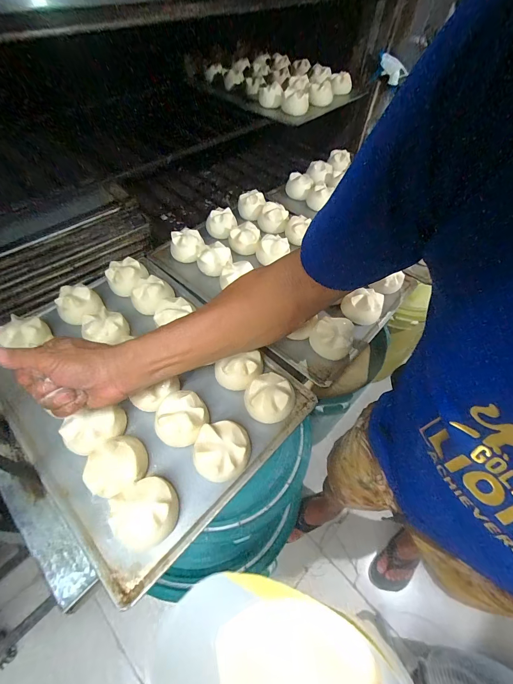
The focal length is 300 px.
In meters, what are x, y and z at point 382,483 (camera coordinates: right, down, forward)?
(0.203, 0.228, 0.491)

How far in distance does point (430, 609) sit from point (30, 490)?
1.150m

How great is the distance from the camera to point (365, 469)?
1.704ft

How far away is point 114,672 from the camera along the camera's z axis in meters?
1.061

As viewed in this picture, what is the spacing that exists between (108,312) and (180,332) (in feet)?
0.738

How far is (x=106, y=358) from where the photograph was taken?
0.316m

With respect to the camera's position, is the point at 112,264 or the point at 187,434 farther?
the point at 112,264

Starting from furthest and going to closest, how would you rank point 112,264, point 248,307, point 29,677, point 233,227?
point 29,677 > point 233,227 > point 112,264 > point 248,307

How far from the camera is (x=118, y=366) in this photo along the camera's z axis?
0.320 m

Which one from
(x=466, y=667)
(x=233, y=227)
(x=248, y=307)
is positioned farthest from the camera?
(x=466, y=667)

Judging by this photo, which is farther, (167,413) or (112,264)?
(112,264)

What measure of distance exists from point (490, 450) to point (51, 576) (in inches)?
17.79

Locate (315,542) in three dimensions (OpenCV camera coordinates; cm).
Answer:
(20.1, 68.1, 103.4)

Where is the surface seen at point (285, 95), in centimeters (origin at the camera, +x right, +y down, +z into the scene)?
(6.6, -56.4, 69.5)

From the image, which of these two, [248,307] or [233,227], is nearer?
[248,307]

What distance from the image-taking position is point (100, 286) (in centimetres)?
59.7

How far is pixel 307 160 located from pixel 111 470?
983mm

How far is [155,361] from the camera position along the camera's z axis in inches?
13.10

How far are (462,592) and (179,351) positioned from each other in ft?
1.852

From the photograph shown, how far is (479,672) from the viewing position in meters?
0.703

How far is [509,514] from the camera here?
0.229 m

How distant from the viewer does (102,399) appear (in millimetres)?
334

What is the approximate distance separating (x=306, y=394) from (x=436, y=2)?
1.054 metres
